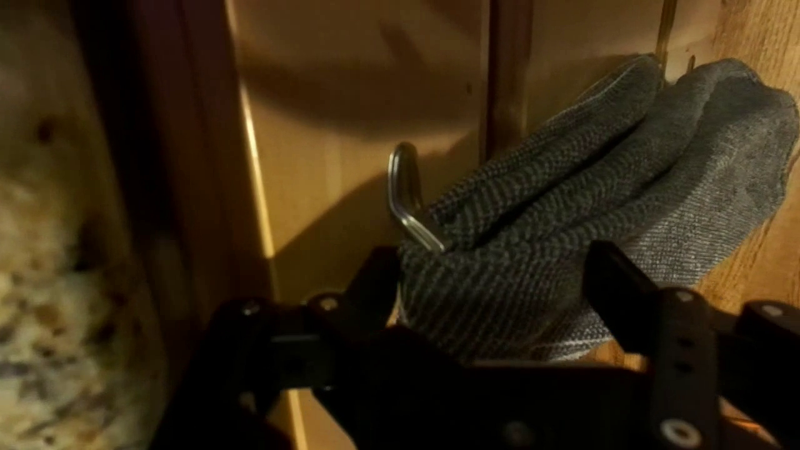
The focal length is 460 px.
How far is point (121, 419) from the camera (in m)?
0.082
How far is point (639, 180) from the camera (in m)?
0.209
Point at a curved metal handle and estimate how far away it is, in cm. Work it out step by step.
Position in the image: (403, 181)
Edges: (393, 151), (426, 250)
Apparent size = sqrt((426 - 393)^2 + (250 - 151)^2) = 104 px
Real size: about 3.5 cm
Depth = focal length * real size / apparent size = 460 * 3.5 / 104 = 15.5 cm
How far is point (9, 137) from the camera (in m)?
0.061
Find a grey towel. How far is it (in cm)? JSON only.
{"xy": [530, 268], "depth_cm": 15.3}
